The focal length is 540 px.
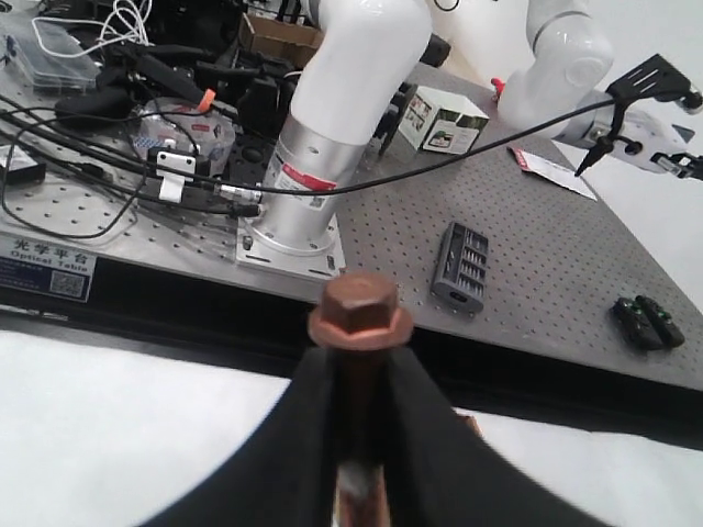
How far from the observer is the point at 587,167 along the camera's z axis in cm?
70.3

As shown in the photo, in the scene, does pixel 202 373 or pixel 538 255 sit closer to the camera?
pixel 202 373

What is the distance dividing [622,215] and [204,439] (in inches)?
41.79

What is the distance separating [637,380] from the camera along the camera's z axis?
2.462 ft

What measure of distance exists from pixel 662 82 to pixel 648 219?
0.594 metres

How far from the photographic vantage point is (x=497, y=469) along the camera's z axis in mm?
72

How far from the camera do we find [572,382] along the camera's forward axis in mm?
735

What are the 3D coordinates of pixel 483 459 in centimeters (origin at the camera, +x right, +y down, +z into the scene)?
(1.8, 3.0, 7.4)

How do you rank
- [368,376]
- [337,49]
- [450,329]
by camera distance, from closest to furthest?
[368,376], [337,49], [450,329]

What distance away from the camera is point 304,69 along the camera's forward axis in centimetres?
54.4

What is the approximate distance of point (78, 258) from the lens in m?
0.533

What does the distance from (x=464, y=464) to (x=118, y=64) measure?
767 mm

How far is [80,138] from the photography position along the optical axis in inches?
24.47

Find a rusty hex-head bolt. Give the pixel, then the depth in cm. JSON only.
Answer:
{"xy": [360, 312], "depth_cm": 10.3}

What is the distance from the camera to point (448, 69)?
6.030ft

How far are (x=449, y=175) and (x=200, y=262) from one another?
1.942 ft

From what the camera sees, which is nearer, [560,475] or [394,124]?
[560,475]

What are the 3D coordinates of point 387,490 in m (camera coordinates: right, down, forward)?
(0.007, 0.049, 0.108)
